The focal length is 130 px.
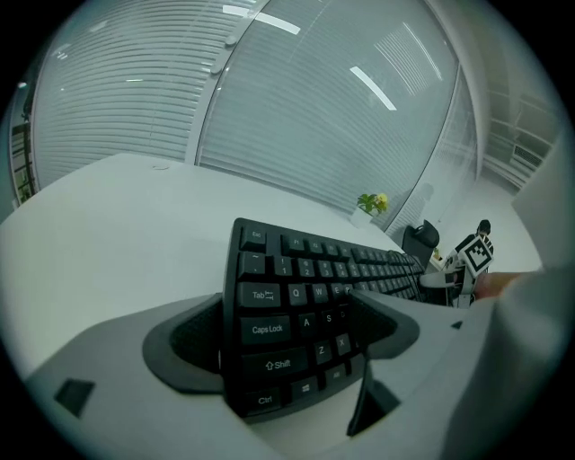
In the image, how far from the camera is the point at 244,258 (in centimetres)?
9.7

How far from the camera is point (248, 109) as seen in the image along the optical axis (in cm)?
31.6

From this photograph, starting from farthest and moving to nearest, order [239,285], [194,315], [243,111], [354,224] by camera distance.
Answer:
[354,224], [243,111], [239,285], [194,315]

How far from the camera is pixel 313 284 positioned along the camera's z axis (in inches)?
4.13

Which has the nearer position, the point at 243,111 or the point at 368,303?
the point at 368,303

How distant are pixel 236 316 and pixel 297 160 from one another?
1.523 ft

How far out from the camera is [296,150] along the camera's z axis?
41.6cm

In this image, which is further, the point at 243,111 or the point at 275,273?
the point at 243,111

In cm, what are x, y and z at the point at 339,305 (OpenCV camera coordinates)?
(4.4, 6.8, 10.4)

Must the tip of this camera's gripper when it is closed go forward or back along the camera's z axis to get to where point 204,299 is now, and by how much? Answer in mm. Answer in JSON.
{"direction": "back", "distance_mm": 28}

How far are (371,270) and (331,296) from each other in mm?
63

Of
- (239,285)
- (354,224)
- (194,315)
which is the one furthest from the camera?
(354,224)

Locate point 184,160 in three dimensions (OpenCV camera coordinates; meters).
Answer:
(-0.317, -0.207, 0.330)

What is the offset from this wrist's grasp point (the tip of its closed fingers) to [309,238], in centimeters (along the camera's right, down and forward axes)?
(1.1, -4.4, 1.2)

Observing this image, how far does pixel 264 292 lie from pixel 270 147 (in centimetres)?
42.7

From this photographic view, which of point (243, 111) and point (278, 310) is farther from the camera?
point (243, 111)

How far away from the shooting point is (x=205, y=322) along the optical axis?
6.9 centimetres

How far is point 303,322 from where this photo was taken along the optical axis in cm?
9.0

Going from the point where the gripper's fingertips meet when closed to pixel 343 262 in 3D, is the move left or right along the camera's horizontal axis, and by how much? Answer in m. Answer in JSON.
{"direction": "right", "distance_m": 0.045}

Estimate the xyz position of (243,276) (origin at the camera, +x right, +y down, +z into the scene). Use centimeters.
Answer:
(-3.3, 3.6, 9.4)

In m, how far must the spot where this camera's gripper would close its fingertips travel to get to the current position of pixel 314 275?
0.020

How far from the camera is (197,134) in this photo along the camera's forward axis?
0.305 meters

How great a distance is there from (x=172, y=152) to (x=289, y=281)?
48.9 centimetres

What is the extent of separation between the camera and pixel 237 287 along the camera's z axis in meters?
0.091

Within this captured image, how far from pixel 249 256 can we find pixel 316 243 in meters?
0.060

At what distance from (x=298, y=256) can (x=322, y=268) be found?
0.024m

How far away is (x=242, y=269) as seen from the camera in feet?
0.309
